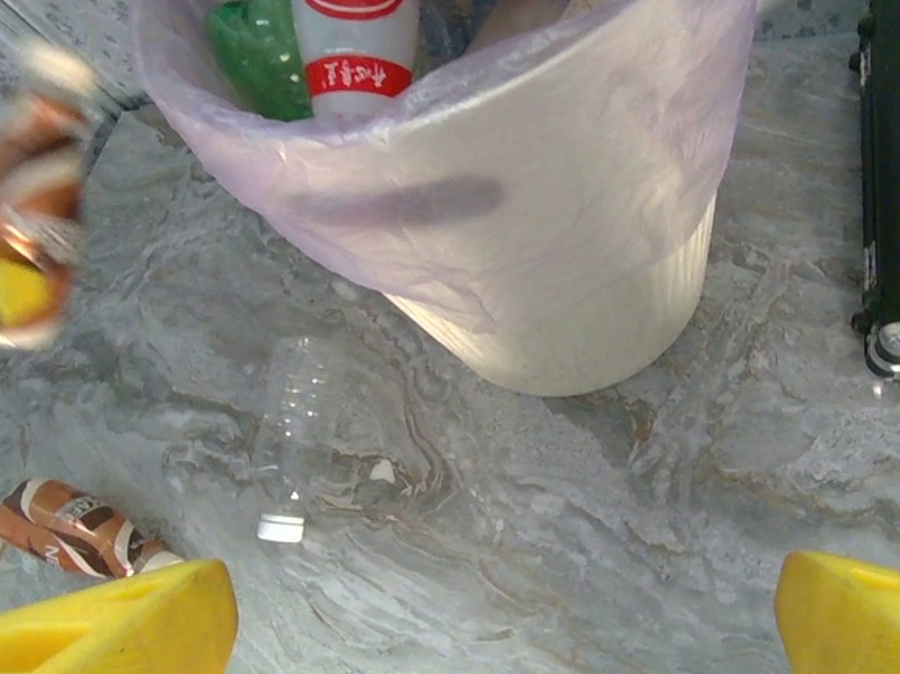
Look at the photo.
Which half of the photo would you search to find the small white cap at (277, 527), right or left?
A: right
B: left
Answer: B: left
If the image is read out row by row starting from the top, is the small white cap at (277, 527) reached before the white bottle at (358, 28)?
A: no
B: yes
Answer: A: no
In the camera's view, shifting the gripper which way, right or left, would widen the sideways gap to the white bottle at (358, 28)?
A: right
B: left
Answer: A: right
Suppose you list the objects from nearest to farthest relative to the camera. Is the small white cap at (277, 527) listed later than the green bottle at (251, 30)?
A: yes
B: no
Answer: A: yes
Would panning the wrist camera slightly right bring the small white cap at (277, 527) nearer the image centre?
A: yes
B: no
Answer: B: no
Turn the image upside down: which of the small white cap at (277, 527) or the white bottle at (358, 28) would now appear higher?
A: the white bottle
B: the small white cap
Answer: B: the small white cap
